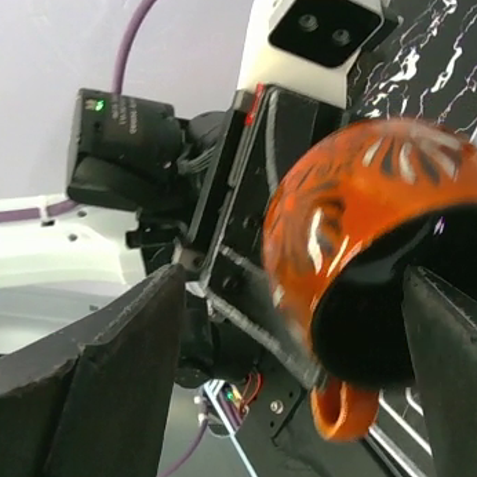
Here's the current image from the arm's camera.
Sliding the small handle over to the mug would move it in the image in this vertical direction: up.
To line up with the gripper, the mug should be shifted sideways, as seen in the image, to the left.
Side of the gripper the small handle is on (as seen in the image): right
